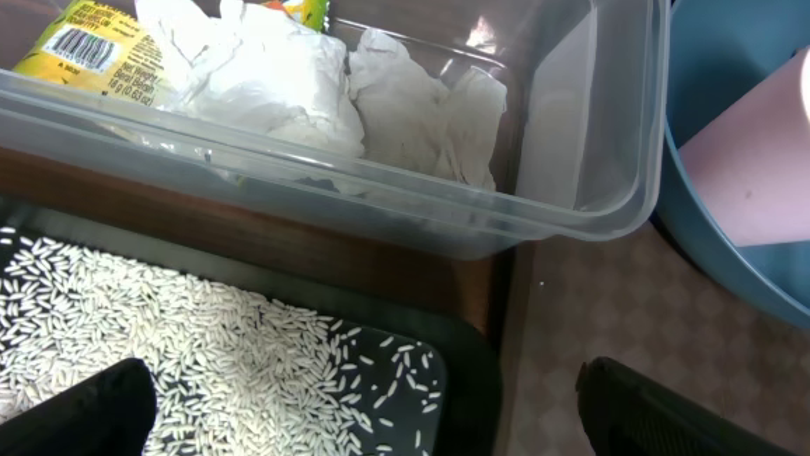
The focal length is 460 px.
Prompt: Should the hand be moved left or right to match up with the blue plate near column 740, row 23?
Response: Right for the blue plate near column 740, row 23.

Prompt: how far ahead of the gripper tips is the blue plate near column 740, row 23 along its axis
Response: 206 millimetres ahead.

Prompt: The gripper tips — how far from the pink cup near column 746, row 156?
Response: 180 millimetres away.

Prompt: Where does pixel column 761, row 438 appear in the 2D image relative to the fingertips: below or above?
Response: Pixel column 761, row 438 appears below the fingertips in the 2D image.

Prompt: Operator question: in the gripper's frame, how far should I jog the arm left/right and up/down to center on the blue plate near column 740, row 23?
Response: The gripper should go 211 millimetres right and 61 millimetres up.

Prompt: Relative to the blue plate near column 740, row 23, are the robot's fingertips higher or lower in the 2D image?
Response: In the 2D image, the robot's fingertips appear lower than the blue plate near column 740, row 23.

